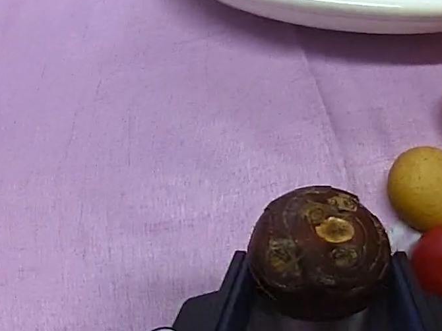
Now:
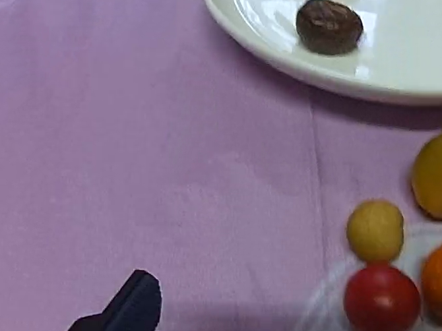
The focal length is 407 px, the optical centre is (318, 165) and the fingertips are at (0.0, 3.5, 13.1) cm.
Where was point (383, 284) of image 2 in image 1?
out of view
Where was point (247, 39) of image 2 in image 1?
out of view
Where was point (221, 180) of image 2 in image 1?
[211, 161]
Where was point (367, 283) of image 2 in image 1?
[439, 251]
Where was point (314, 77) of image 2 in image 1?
[303, 13]
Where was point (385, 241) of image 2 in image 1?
out of view
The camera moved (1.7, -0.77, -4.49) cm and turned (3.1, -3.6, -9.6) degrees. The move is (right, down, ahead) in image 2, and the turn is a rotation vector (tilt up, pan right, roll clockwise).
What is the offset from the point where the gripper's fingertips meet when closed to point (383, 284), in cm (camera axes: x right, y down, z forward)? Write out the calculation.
In image 1: out of view, so can't triangulate
Estimated depth: about 14.7 cm
Right of the camera: about 2.4 cm
Down from the camera: about 4.5 cm
From the fingertips = (right, down, depth) - fingertips = (2.4, 4.5, 14.7) - (0.0, 3.5, 13.1) = (2.4, 1.0, 1.6) cm
Between the fingers? maybe
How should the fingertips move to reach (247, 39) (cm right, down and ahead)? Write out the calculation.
In image 1: out of view, so can't triangulate
Estimated depth: about 20.6 cm
Right of the camera: about -3.8 cm
Down from the camera: about -6.6 cm
From the fingertips = (right, down, depth) - fingertips = (-3.8, -6.6, 20.6) - (0.0, 3.5, 13.1) = (-3.8, -10.1, 7.5) cm
Between the fingers? no
